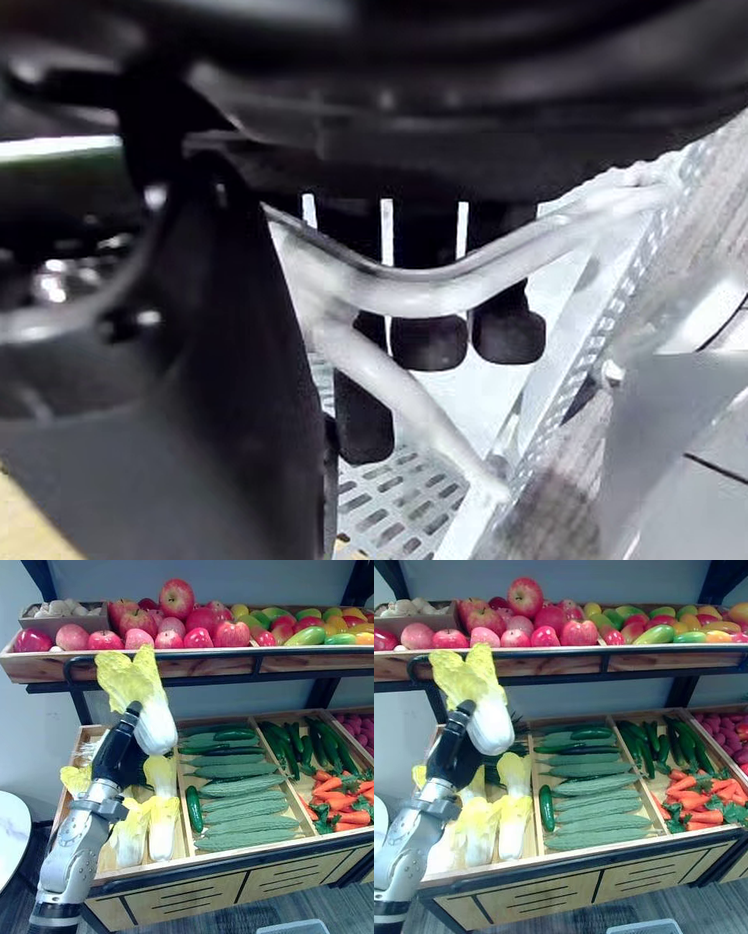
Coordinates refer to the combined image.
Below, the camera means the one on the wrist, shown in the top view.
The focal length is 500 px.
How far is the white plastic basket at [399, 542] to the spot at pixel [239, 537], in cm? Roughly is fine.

Around 31cm, point to point.

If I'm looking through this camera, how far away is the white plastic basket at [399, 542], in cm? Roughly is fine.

It's about 35cm away.

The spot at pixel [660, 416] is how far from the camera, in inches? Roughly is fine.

It's about 7in away.

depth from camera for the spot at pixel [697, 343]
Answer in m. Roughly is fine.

About 0.25m.

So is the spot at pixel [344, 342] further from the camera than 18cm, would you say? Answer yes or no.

no

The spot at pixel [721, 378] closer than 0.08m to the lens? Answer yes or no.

no

